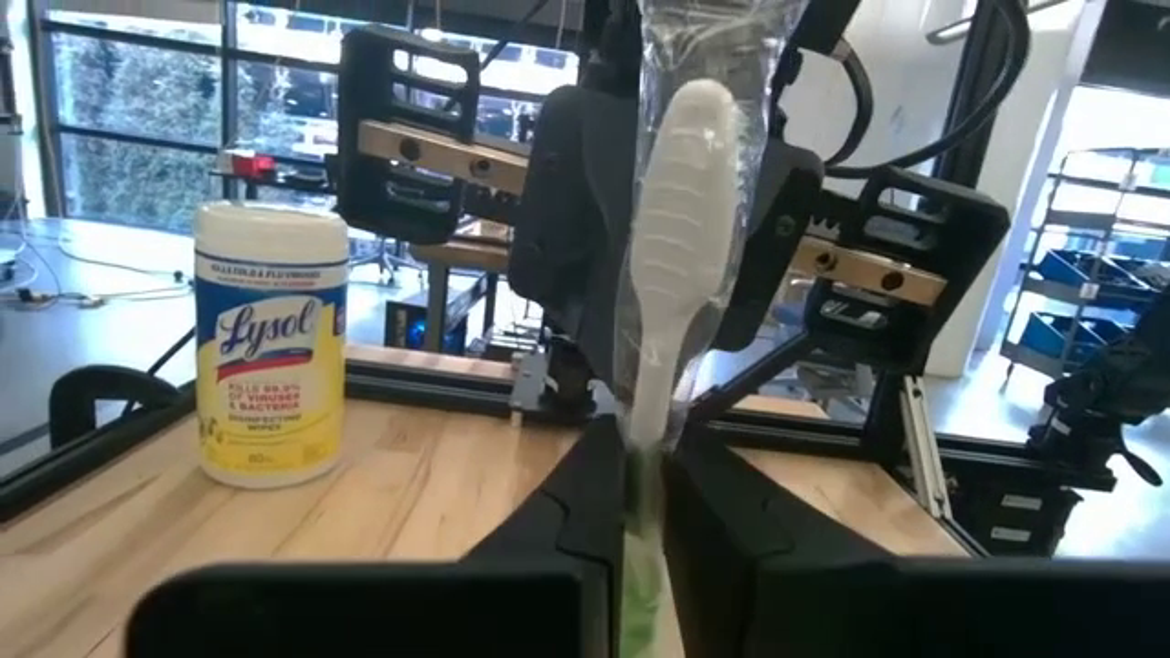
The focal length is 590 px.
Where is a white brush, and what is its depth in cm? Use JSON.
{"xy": [684, 220], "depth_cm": 8.5}
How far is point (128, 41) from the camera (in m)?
4.258
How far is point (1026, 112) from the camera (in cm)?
358.4
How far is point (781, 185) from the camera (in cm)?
14.5
